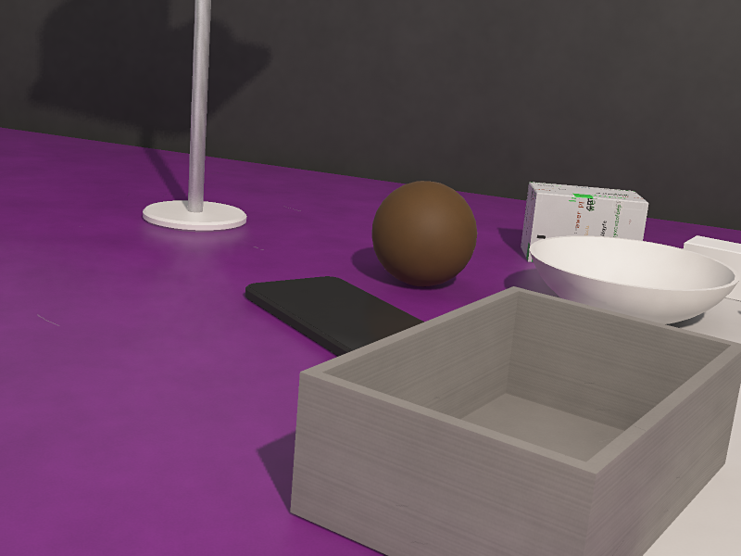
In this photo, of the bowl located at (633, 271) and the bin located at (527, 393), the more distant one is the bowl.
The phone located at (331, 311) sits 607 mm from the camera.
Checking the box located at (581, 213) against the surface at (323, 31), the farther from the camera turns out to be the surface at (323, 31).
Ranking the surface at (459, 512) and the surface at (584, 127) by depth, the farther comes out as the surface at (584, 127).
